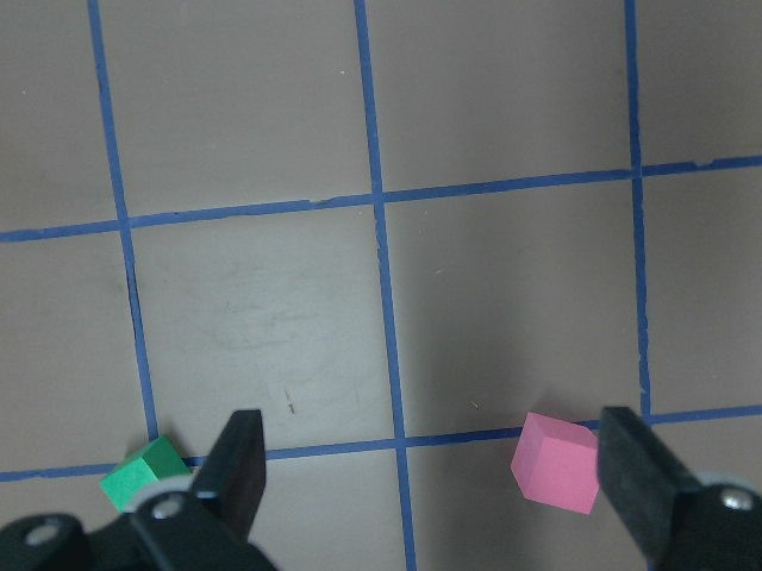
**Question:** the green cube seen at (157, 460) less than 80 centimeters from the end effector fingertips
True or false?
**Answer:** true

**Question:** the pink cube seen at (556, 451) less than 60 centimeters from the end effector fingertips
True or false?
**Answer:** true

